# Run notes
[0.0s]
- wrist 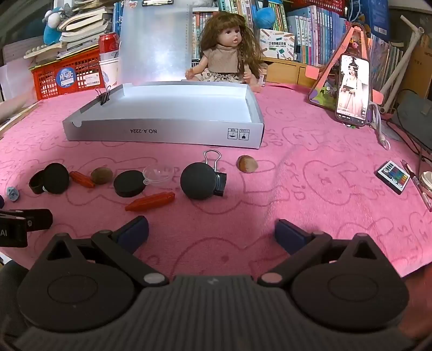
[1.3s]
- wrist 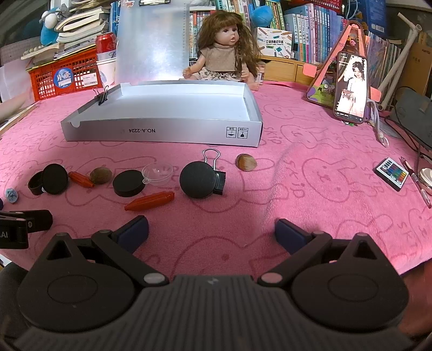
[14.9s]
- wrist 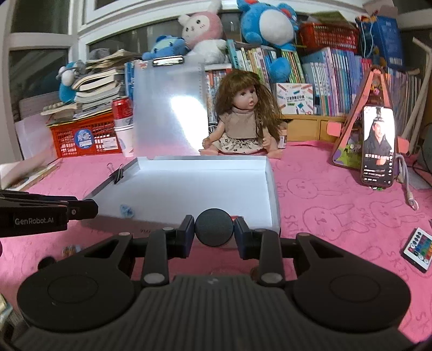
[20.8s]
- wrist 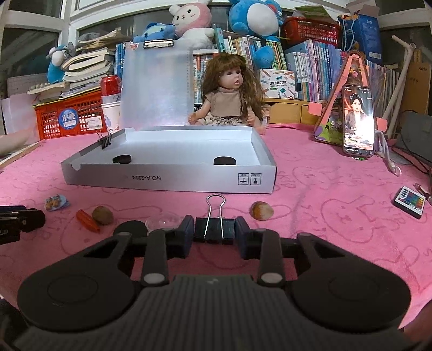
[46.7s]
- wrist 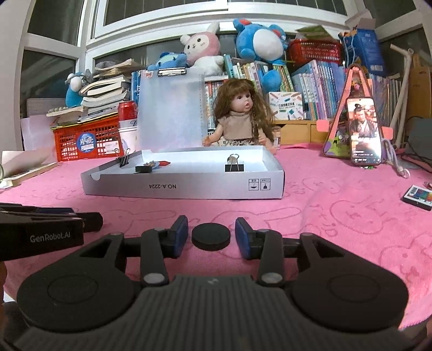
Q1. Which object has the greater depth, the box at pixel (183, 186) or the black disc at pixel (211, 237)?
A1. The box

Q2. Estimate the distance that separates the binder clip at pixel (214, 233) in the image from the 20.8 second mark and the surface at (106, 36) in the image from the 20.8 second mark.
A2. 690 millimeters

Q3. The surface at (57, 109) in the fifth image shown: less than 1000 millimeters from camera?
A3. Yes

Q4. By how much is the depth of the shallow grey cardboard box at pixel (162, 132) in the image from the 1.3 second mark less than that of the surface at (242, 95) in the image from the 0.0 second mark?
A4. 180 millimeters

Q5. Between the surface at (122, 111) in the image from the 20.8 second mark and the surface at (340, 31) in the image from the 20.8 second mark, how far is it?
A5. 865 millimeters

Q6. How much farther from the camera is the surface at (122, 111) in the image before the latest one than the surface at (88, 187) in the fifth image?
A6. 264 millimeters

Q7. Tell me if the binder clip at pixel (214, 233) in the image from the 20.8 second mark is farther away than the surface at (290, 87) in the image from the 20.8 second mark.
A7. No

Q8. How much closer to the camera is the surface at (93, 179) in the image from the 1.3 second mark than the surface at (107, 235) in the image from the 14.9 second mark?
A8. 72 millimeters

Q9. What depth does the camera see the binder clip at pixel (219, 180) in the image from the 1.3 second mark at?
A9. 186 millimeters

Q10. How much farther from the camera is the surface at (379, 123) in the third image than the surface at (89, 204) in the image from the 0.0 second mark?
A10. 137 millimeters

